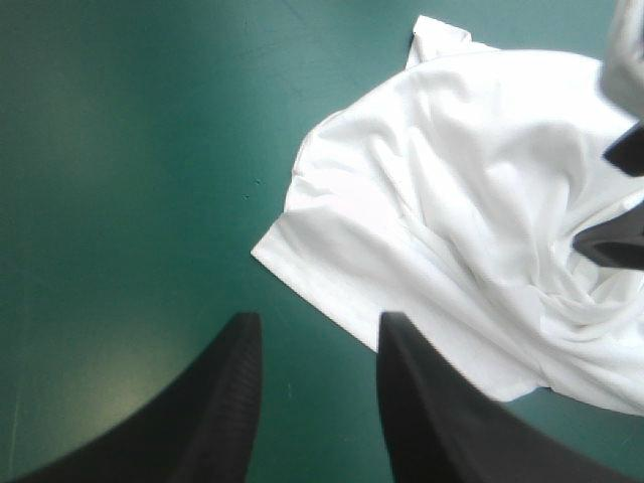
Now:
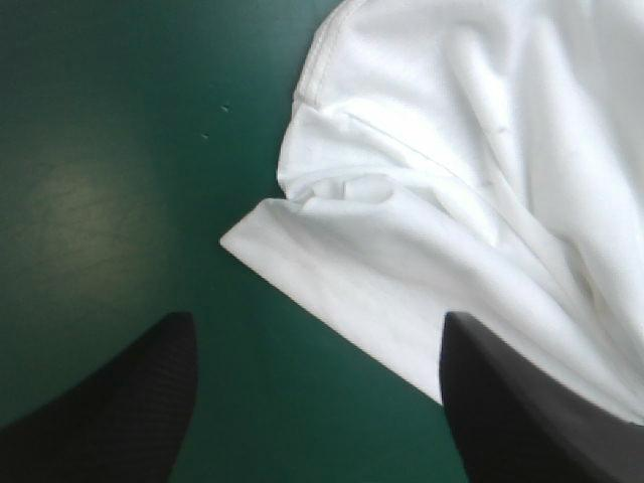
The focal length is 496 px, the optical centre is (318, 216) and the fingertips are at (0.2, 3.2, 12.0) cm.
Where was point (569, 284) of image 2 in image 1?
[455, 267]
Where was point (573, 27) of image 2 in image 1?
[431, 130]
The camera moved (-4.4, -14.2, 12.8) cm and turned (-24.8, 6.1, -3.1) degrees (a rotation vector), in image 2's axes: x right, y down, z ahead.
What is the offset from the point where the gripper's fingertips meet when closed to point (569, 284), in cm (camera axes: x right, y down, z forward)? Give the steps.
Same point in image 1: (455, 267)
Lens distortion: small
Corrected for the turn = (455, 267) rotated by (24.8, -6.1, 3.1) degrees = (407, 54)
Parallax in y = 54 - 284 = -230 px
Pixels from centre = 54 - 216 = -162 px
Depth = (focal length * move down - pixels from centre * move ahead) / parallax = (496 * (-14.2) - (-162) * 12.8) / (-230) = (-7043.2 - (-2073.6)) / (-230) = -4969.6 / (-230) = 21.6 cm
Right of the camera = (x - centre x) * depth / focal length = (569 - 318) * 21.6 / 496 = 10.9 cm
Down from the camera = (y - centre y) * depth / focal length = (284 - 216) * 21.6 / 496 = 3.0 cm
Offset = (right, down, depth) - fingertips = (10.9, 3.0, 21.6) - (0.2, 3.2, 12.0) = (10.7, -0.2, 9.6) cm
Between the fingers? no
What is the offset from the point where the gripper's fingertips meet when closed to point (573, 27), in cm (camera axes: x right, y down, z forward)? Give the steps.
Same point in image 1: (431, 130)
Lens distortion: small
Corrected for the turn = (431, 130) rotated by (24.8, -6.1, 3.1) degrees = (404, -115)
Parallax in x = 404 - 573 = -169 px
Pixels from centre = 404 - 318 = 86 px
Depth = (focal length * move right - pixels from centre * move ahead) / parallax = (496 * (-4.4) - 86 * 12.8) / (-169) = (-2182.4 - 1100.8) / (-169) = -3283.2 / (-169) = 19.4 cm
Right of the camera: about 9.8 cm
Down from the camera: about -7.3 cm
Offset = (right, down, depth) - fingertips = (9.8, -7.3, 19.4) - (0.2, 3.2, 12.0) = (9.6, -10.5, 7.4) cm
Between the fingers? no
